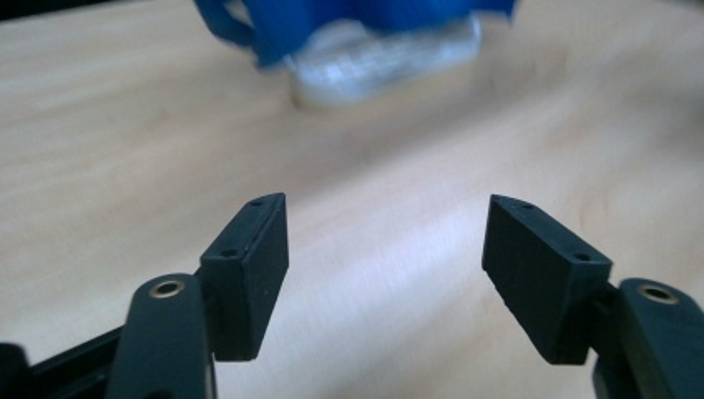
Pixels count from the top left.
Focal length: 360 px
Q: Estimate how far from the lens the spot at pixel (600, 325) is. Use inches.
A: About 2.6 inches.
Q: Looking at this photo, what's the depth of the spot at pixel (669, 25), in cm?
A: Maybe 40.6 centimeters.
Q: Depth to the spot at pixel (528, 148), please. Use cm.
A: Looks like 23.6 centimeters.
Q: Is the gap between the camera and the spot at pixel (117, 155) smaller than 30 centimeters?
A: yes
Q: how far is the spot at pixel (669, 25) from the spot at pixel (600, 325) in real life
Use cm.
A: 51.4 centimeters
